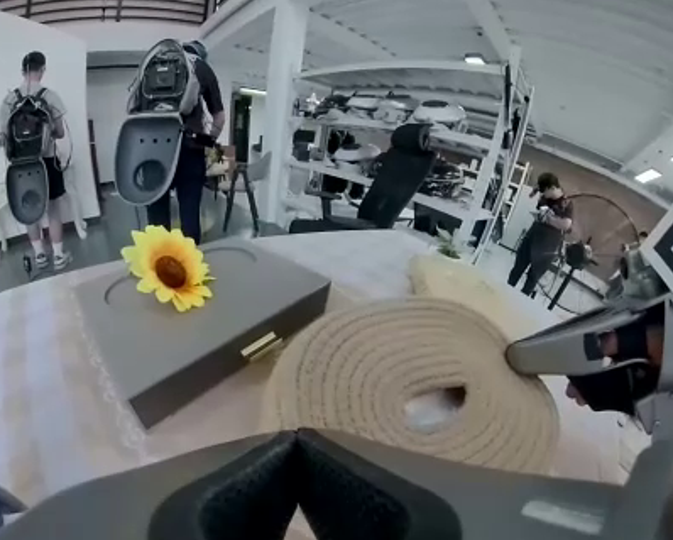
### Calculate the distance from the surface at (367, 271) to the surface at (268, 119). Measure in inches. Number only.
103.0

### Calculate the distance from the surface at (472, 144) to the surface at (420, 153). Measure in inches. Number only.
15.1

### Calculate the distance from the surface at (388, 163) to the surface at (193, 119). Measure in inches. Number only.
42.9

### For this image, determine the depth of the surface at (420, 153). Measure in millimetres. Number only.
1239

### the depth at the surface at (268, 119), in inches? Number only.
95.3

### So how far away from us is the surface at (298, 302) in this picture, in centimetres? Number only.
24.5

